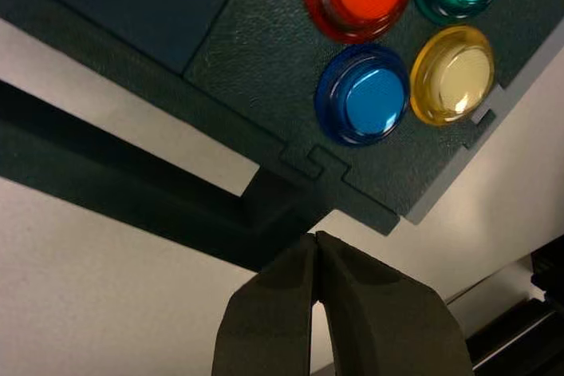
Prompt: Determine the physical width of the blue button at column 362, row 89. Answer in centimetres.
Response: 3.0 cm

